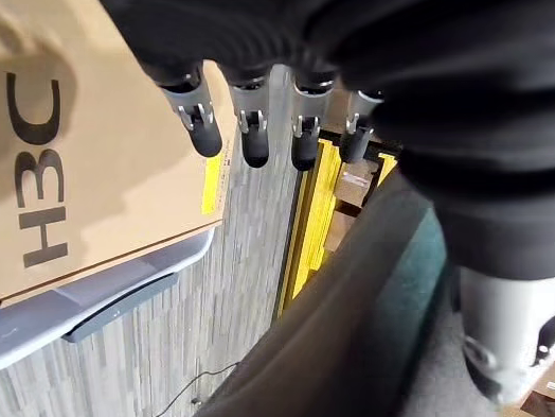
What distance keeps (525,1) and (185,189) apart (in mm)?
399

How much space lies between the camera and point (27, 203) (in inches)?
10.42

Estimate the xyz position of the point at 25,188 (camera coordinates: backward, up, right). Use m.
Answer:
(-0.262, 0.014, -0.190)

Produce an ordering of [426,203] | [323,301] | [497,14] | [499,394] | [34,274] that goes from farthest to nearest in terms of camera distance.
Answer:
[34,274] → [426,203] → [323,301] → [499,394] → [497,14]

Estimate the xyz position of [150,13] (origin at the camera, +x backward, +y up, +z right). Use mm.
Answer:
(-78, 42, -27)

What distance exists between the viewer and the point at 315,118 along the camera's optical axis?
0.526 feet

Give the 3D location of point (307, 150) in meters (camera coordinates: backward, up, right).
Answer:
(-0.193, 0.033, 0.017)

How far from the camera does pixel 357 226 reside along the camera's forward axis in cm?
18.7

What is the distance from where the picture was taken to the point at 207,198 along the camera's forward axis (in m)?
0.466

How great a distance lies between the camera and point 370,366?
9.6 cm

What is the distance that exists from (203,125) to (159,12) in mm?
75

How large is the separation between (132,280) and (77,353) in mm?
772

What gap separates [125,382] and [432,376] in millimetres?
1449

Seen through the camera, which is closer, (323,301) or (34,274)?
(323,301)

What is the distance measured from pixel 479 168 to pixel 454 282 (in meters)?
0.072

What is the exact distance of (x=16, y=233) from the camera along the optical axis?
263mm

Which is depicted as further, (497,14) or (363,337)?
(363,337)

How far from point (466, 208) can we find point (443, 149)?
0.041ft

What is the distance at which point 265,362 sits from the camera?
11.1cm

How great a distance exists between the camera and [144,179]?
358mm

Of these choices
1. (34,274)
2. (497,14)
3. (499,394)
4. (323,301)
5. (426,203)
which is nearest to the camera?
(497,14)

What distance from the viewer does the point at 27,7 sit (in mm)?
234

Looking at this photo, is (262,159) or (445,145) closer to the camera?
(445,145)
